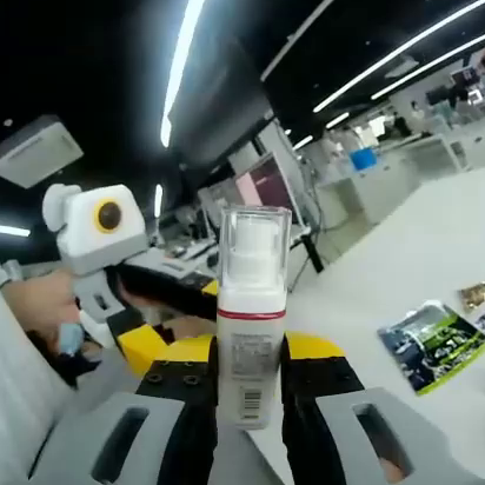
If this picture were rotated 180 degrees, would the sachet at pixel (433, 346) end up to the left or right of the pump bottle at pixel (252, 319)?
Left.
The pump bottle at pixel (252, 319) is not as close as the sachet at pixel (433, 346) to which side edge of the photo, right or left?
Right.
